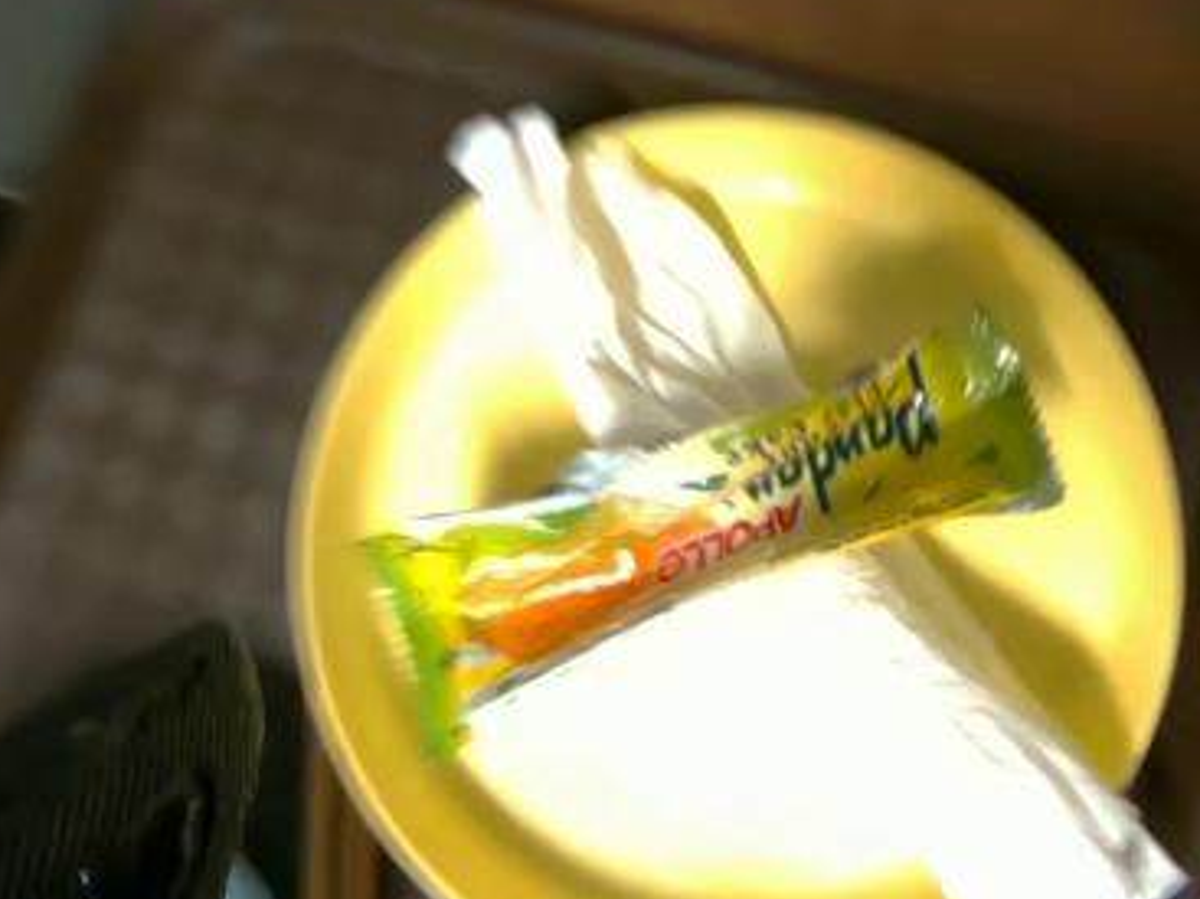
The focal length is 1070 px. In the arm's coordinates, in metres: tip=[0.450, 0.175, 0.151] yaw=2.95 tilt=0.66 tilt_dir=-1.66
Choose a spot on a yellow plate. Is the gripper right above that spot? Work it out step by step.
Yellow plate: at (881, 240)
Where the gripper would land: (772, 641)
Offset right in the image: about 0.025 m
Offset up in the image: about 0.088 m
Image right, in the arm's axes = (cos(yaw), sin(yaw)) = (cos(2.95), sin(2.95)) = (-0.982, 0.190)
Image up, in the arm's axes = (-sin(yaw), cos(yaw)) = (-0.190, -0.982)
Move = offset right * image right + offset up * image up = 0.025 * (-0.982, 0.190) + 0.088 * (-0.190, -0.982) = (-0.041, -0.082) m
Target = tip + move = (0.450, 0.175) + (-0.041, -0.082) = (0.409, 0.093) m
Length of the move = sqrt((-0.041)^2 + (-0.082)^2) = 0.092 m
Lined up (within 0.02 m)? 0.092 >= 0.02, so no
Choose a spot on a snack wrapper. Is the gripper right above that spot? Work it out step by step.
Snack wrapper: at (511, 583)
Where the gripper would land: (772, 641)
Offset right in the image: about -0.050 m
Offset up in the image: about 0.012 m
Image right, in the arm's axes = (cos(yaw), sin(yaw)) = (cos(2.95), sin(2.95)) = (-0.982, 0.190)
Image up, in the arm's axes = (-sin(yaw), cos(yaw)) = (-0.190, -0.982)
Move = offset right * image right + offset up * image up = -0.050 * (-0.982, 0.190) + 0.012 * (-0.190, -0.982) = (0.047, -0.021) m
Target = tip + move = (0.450, 0.175) + (0.047, -0.021) = (0.497, 0.154) m
Length of the move = sqrt(0.047^2 + (-0.021)^2) = 0.051 m
Lined up (within 0.02 m)? 0.051 >= 0.02, so no
